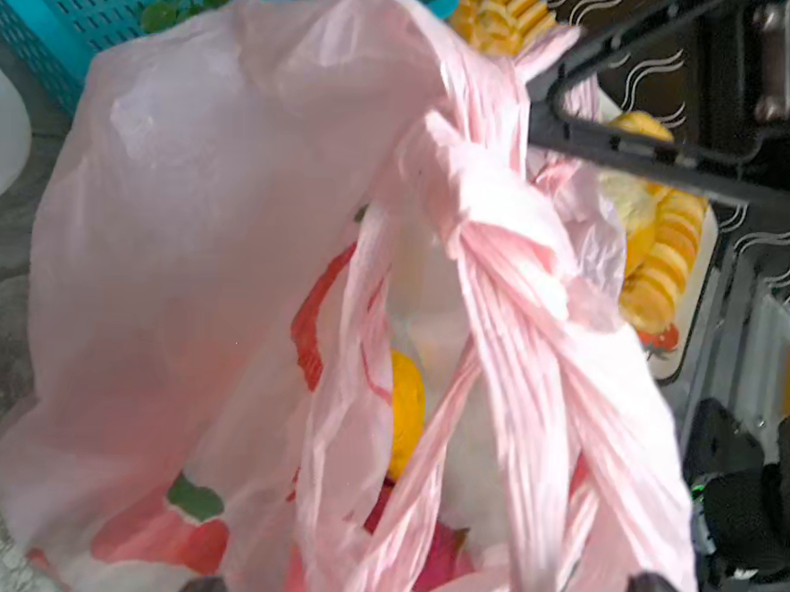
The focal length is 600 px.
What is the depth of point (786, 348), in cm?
62.7
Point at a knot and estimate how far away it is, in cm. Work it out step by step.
Pixel: (481, 232)
Edges: (410, 138), (556, 285)
Size in pixels = sqrt((556 - 410)^2 + (285 - 138)^2) = 207 px
Physical size ≈ 3.8 cm
Distance from the camera = focal length * physical size / size in pixels = 600 * 3.8 / 207 = 11.0 cm
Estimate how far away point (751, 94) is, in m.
0.163
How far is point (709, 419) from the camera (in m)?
0.504
